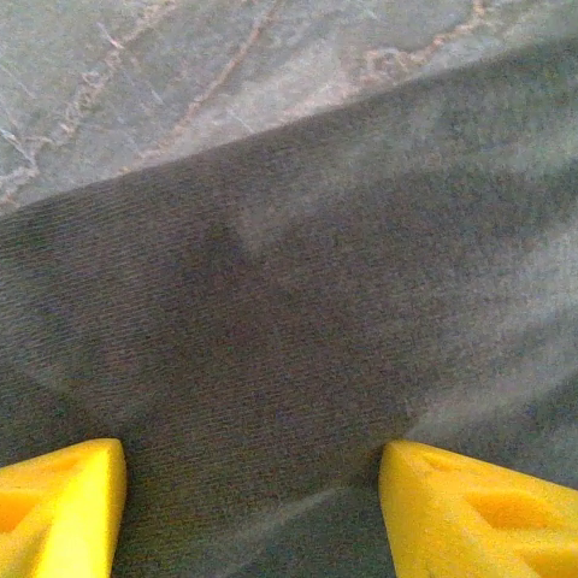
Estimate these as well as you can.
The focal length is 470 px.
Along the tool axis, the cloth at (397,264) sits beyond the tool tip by 1.3 cm.
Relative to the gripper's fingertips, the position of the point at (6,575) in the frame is lower.
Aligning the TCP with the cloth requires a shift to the right.
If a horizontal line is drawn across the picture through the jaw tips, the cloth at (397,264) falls above it.
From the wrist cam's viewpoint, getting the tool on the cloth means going up.
